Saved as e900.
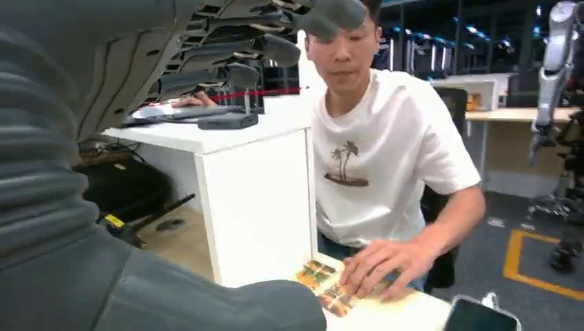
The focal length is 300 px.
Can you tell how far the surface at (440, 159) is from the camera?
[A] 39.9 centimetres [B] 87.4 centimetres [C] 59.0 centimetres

[C]

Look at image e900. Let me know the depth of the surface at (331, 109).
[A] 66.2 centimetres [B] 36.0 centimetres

[A]

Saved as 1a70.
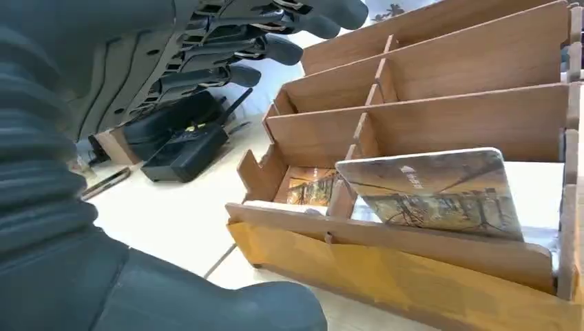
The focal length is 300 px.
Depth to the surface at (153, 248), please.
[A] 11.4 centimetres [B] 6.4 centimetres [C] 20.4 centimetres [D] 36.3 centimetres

[D]

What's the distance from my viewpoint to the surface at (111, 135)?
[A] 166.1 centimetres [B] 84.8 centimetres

[B]

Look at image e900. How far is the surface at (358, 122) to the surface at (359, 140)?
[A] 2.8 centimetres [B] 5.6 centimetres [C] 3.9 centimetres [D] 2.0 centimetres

[C]

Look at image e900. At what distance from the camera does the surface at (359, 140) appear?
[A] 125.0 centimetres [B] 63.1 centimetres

[B]

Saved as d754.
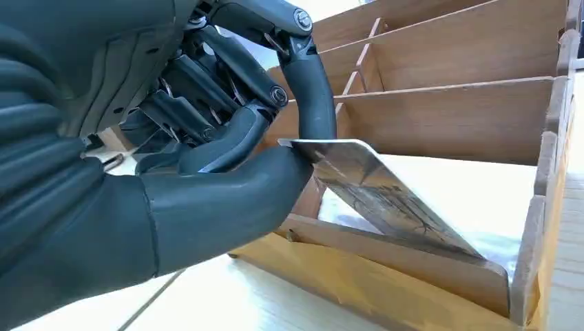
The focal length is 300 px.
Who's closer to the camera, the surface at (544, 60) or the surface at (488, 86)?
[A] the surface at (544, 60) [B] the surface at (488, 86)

[B]

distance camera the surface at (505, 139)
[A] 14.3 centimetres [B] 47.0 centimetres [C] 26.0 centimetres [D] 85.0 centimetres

[A]

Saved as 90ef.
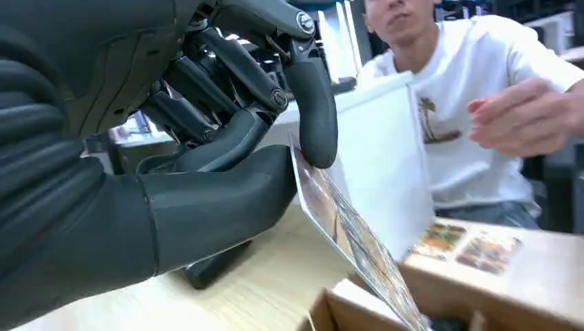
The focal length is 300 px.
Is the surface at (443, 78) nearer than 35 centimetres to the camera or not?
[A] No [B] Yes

[A]

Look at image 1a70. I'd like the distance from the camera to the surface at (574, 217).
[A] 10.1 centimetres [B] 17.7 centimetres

[A]

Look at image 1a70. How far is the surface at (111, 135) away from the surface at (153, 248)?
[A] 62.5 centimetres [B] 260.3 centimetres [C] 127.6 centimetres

[A]

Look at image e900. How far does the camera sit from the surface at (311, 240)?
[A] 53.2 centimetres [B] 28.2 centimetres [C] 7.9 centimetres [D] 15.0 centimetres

[A]

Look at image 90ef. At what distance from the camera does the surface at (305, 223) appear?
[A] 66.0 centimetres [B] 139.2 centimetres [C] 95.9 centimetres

[A]

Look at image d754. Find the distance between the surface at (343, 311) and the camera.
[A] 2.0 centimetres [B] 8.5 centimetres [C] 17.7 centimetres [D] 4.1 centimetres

[C]

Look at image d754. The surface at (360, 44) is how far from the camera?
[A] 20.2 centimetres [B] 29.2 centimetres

[A]

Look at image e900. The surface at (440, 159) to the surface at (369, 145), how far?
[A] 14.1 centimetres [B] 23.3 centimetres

[A]

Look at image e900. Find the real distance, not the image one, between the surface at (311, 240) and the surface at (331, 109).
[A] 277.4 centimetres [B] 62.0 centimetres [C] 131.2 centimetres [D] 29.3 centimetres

[D]

